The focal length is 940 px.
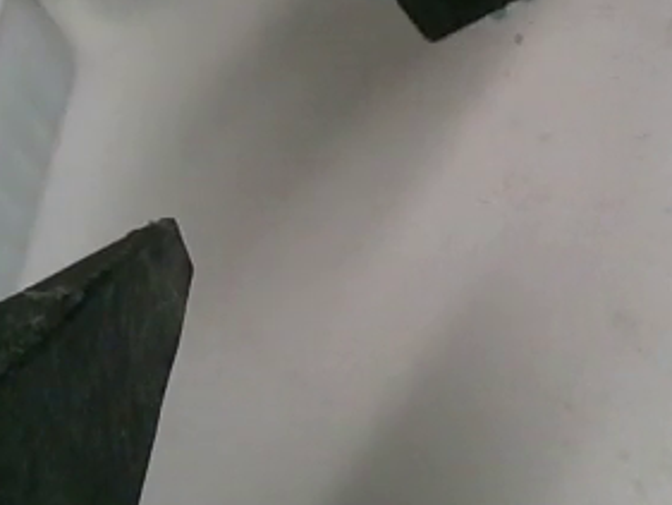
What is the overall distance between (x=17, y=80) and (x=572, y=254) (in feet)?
0.610

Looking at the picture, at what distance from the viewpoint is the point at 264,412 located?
28.1 centimetres

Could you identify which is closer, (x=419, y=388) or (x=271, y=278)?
(x=419, y=388)

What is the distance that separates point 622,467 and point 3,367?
18.9 centimetres

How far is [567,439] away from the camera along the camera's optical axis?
0.829 ft

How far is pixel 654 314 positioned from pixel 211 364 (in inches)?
5.15

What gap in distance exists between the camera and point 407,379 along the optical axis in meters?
0.272

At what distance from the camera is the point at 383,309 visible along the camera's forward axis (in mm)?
282

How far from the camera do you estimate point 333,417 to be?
27.4 centimetres

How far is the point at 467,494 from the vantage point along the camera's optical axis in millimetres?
255

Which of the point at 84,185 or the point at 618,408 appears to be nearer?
the point at 618,408

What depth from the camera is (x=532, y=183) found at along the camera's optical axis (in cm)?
28.4

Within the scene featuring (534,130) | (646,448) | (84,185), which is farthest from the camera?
(84,185)

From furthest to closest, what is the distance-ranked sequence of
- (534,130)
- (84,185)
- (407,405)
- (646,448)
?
(84,185), (534,130), (407,405), (646,448)

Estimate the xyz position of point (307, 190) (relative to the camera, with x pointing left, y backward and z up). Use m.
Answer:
(0.009, -0.305, 0.020)

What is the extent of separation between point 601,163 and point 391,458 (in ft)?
0.350

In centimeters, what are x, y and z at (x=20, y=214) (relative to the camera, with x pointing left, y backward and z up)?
(10.5, -32.2, 1.3)

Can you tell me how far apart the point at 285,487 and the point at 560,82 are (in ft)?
0.488

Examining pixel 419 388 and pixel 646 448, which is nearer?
pixel 646 448

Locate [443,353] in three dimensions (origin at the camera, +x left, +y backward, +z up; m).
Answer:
(-0.031, -0.272, -0.028)

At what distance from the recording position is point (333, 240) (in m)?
0.295

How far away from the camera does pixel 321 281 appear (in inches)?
11.48

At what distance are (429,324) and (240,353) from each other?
0.191ft
